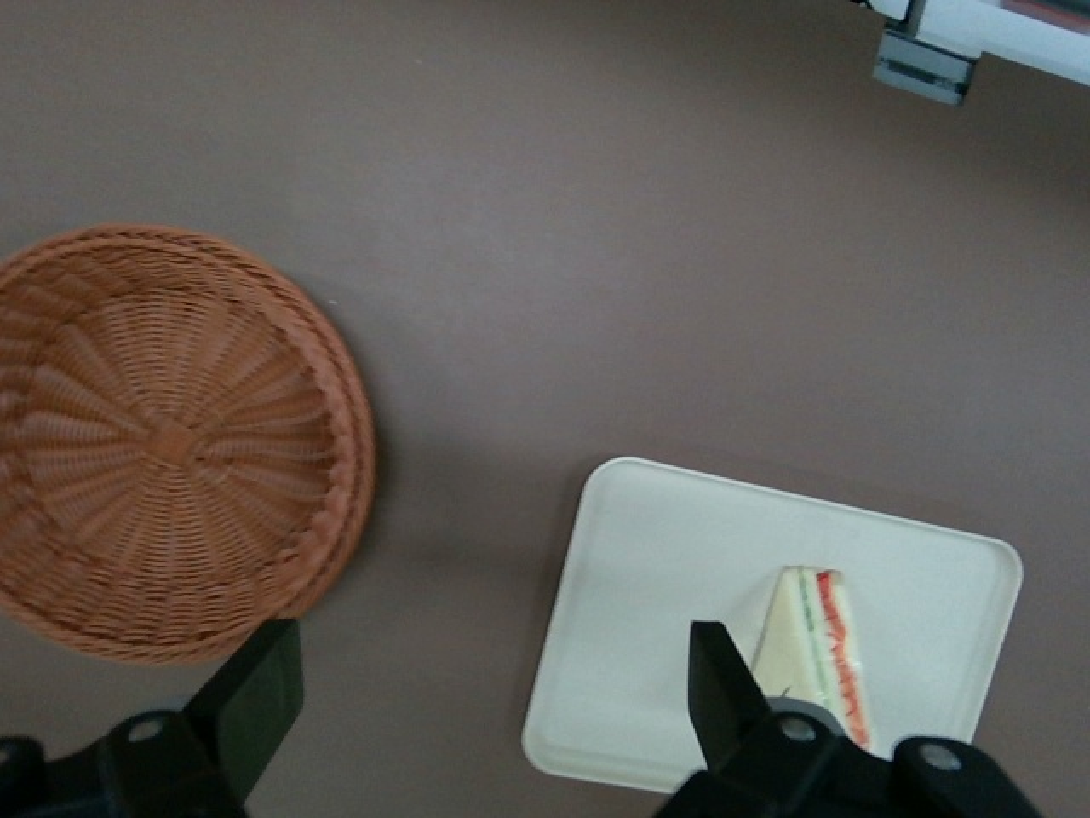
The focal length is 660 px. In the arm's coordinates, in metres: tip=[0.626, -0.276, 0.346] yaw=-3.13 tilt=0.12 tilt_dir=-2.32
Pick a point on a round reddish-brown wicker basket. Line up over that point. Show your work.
Round reddish-brown wicker basket: pixel (171, 443)
Going straight down, the gripper lands at: (495, 450)
Gap right in the picture ≈ -0.232 m
Gap up in the picture ≈ 0.012 m
Picture right, in the arm's axes = (cos(yaw), sin(yaw)) = (cos(-3.13), sin(-3.13)) = (-1.000, -0.012)
Picture up, in the arm's axes = (-sin(yaw), cos(yaw)) = (0.012, -1.000)
Move = gap right · picture right + gap up · picture up = -0.232 · (-1.000, -0.012) + 0.012 · (0.012, -1.000) = (0.232, -0.009) m
Goal = tip + move = (0.626, -0.276) + (0.232, -0.009) = (0.858, -0.285) m
Distance to move = √(0.232² + (-0.009)²) = 0.232 m
Lined up before moving (within 0.02 m)? 0.232 ≥ 0.02, so no
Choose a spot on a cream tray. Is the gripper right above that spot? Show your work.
Cream tray: pixel (682, 564)
Going straight down, the gripper lands at: (495, 450)
Gap right in the picture ≈ 0.147 m
Gap up in the picture ≈ -0.095 m
Picture right, in the arm's axes = (cos(yaw), sin(yaw)) = (cos(-3.13), sin(-3.13)) = (-1.000, -0.012)
Picture up, in the arm's axes = (-sin(yaw), cos(yaw)) = (0.012, -1.000)
Move = gap right · picture right + gap up · picture up = 0.147 · (-1.000, -0.012) + (-0.095) · (0.012, -1.000) = (-0.148, 0.093) m
Goal = tip + move = (0.626, -0.276) + (-0.148, 0.093) = (0.478, -0.183) m
Distance to move = √((-0.148)² + 0.093²) = 0.175 m
Lined up (within 0.02 m)? 0.175 ≥ 0.02, so no
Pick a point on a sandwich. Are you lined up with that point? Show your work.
Sandwich: pixel (823, 656)
Going straight down, the gripper lands at: (495, 450)
Gap right in the picture ≈ 0.235 m
Gap up in the picture ≈ -0.149 m
Picture right, in the arm's axes = (cos(yaw), sin(yaw)) = (cos(-3.13), sin(-3.13)) = (-1.000, -0.012)
Picture up, in the arm's axes = (-sin(yaw), cos(yaw)) = (0.012, -1.000)
Move = gap right · picture right + gap up · picture up = 0.235 · (-1.000, -0.012) + (-0.149) · (0.012, -1.000) = (-0.237, 0.146) m
Goal = tip + move = (0.626, -0.276) + (-0.237, 0.146) = (0.389, -0.130) m
Distance to move = √((-0.237)² + 0.146²) = 0.278 m
Lined up (within 0.02 m)? 0.278 ≥ 0.02, so no
